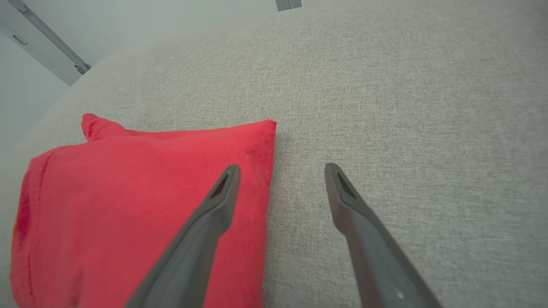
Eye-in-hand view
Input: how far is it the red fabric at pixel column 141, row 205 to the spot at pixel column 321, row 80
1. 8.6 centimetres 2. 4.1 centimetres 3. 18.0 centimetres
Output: 3. 18.0 centimetres
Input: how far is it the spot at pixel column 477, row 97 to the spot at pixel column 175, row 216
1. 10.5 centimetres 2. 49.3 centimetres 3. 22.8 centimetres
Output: 3. 22.8 centimetres
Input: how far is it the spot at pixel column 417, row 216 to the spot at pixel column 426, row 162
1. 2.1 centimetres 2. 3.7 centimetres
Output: 2. 3.7 centimetres
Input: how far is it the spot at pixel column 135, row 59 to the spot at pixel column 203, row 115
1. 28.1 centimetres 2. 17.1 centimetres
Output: 1. 28.1 centimetres
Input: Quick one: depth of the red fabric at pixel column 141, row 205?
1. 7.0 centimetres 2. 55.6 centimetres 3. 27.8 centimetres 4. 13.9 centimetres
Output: 4. 13.9 centimetres
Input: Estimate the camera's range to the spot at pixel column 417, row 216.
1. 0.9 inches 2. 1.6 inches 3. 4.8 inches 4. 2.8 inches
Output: 3. 4.8 inches
